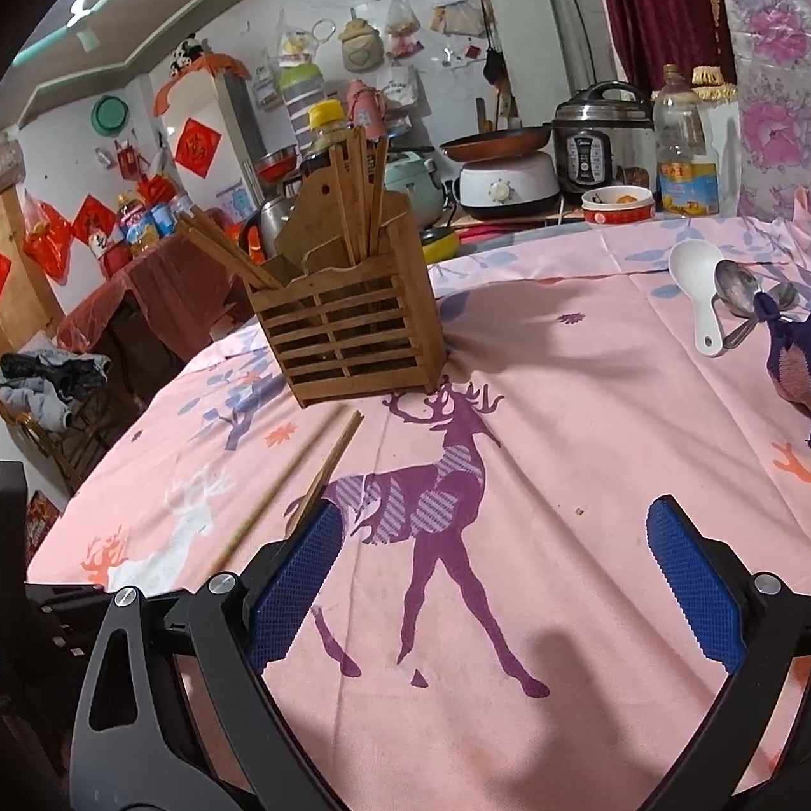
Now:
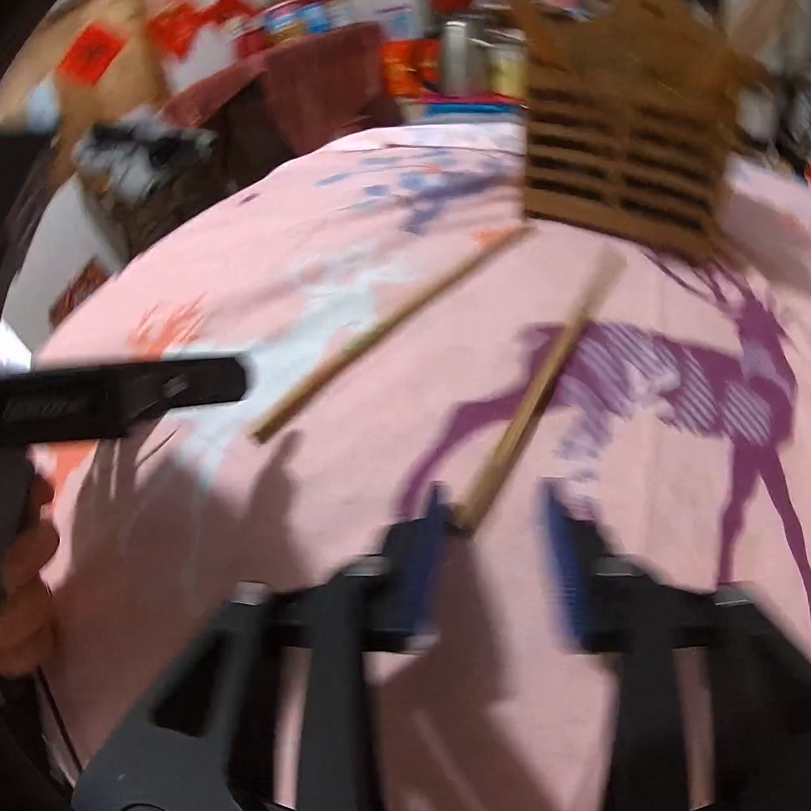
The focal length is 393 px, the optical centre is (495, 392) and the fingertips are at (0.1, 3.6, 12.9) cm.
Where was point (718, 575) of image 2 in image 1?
[402, 644]
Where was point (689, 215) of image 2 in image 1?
[405, 355]
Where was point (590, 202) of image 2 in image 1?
[335, 379]
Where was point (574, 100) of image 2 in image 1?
[286, 309]
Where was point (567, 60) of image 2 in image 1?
[271, 278]
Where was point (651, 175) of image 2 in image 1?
[361, 340]
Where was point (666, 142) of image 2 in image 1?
[358, 310]
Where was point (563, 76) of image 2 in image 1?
[273, 293]
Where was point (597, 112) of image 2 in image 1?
[305, 311]
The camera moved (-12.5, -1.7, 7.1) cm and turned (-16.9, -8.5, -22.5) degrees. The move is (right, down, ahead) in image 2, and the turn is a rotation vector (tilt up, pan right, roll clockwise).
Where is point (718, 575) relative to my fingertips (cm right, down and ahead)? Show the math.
Same point in image 1: (402, 644)
Lens distortion: too large to triangulate
Depth: about 10.8 cm
Right of the camera: about 7.6 cm
Down from the camera: about 6.2 cm
From the fingertips = (right, down, depth) - fingertips = (7.6, 6.2, 10.8) - (0.1, 3.6, 12.9) = (7.5, 2.6, -2.1) cm
Would closing now pinch that exact spot? no
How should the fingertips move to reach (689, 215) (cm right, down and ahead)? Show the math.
Same point in image 1: (405, 355)
Lens distortion: too large to triangulate
Depth: about 21.3 cm
Right of the camera: about 12.6 cm
Down from the camera: about -11.5 cm
From the fingertips = (right, down, depth) - fingertips = (12.6, -11.5, 21.3) - (0.1, 3.6, 12.9) = (12.5, -15.1, 8.4) cm
Would closing now pinch that exact spot? no
